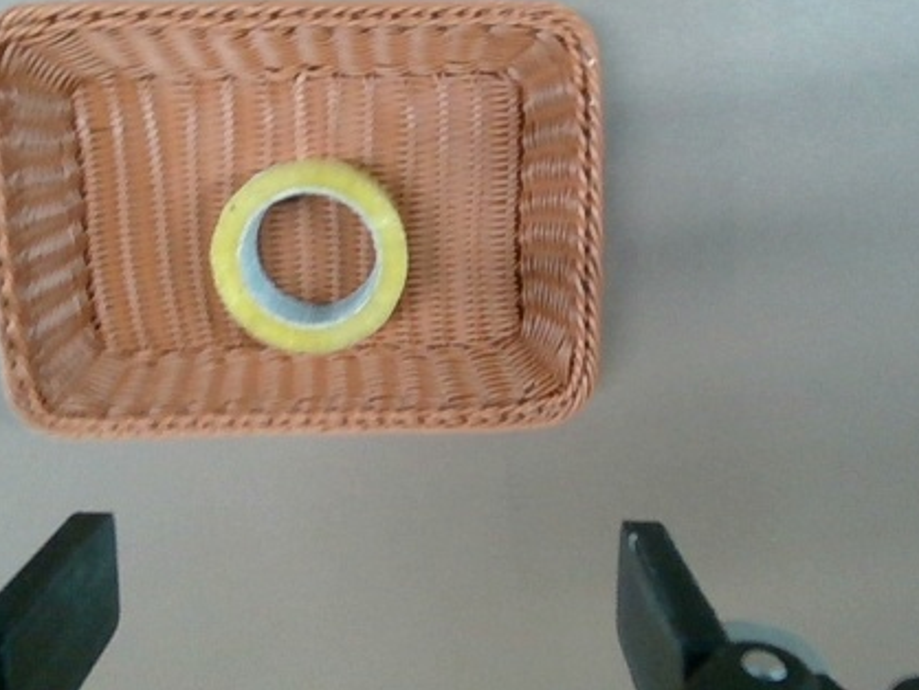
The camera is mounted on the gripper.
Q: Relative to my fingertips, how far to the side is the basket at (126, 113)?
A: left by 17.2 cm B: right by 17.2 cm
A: A
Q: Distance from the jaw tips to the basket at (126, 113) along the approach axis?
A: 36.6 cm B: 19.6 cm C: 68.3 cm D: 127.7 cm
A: A
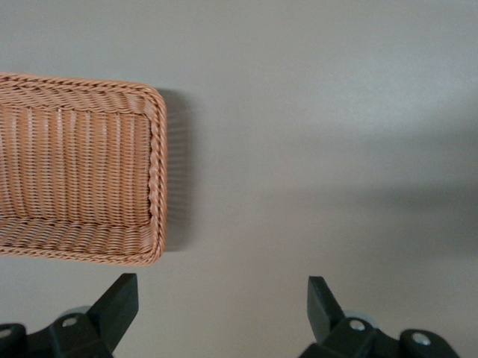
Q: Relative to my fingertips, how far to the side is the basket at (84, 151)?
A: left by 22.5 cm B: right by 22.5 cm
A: A
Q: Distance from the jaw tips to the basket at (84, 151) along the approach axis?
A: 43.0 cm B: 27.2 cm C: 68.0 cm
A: B
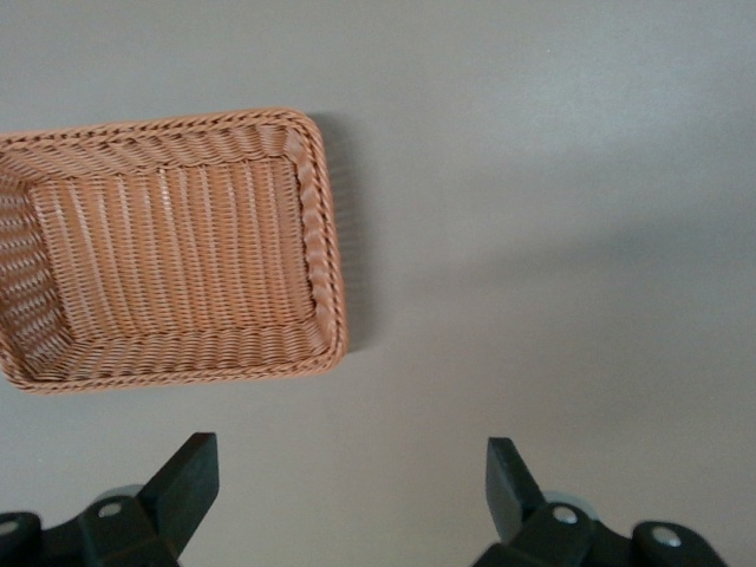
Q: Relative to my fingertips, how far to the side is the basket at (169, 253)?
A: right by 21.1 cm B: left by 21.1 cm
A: B
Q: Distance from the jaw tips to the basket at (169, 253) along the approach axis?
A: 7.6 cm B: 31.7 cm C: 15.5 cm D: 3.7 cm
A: B
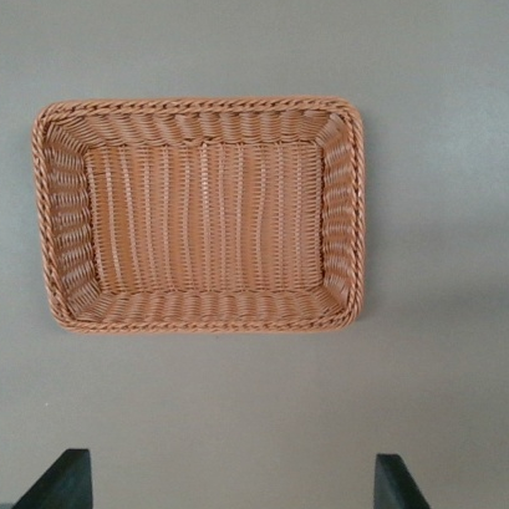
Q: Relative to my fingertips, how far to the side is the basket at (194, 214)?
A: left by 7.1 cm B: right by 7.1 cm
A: A
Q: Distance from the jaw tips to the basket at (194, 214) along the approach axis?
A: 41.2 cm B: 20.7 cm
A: A
